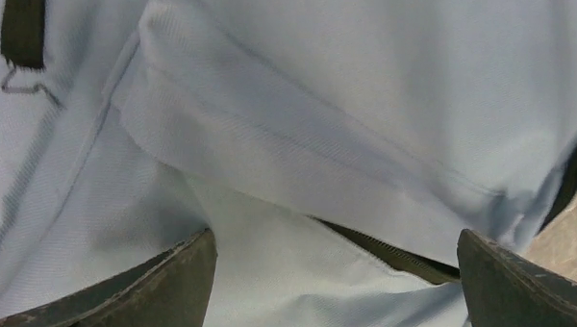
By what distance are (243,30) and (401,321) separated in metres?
0.160

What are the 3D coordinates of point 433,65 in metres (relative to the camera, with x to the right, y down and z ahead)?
(0.070, -0.047, 0.195)

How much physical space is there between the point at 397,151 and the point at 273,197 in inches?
3.24

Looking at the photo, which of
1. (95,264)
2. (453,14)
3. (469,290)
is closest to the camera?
(469,290)

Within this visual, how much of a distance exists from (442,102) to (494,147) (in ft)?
0.139

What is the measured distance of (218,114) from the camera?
0.430ft

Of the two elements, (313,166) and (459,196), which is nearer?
(313,166)

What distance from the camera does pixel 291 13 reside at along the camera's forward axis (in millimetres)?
168

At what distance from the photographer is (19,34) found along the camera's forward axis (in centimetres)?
13.7

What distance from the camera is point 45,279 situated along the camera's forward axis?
14.8 centimetres

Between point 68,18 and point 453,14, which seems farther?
point 453,14

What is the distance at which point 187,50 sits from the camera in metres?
0.134

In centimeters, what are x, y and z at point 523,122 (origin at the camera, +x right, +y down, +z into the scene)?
(12.7, -2.2, 21.1)

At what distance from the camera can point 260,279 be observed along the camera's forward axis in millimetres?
170

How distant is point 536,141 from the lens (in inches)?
8.40

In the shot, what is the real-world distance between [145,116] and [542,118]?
19.9 cm

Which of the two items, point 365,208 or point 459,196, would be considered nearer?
point 365,208

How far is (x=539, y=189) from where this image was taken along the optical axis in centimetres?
22.9

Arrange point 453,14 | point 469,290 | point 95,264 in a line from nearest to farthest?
1. point 469,290
2. point 95,264
3. point 453,14

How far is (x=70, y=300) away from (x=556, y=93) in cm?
23.5

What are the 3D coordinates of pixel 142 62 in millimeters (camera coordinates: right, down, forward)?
(-40, -28, 125)

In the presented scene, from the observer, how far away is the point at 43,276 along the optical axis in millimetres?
148

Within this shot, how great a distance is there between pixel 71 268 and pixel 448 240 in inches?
5.89
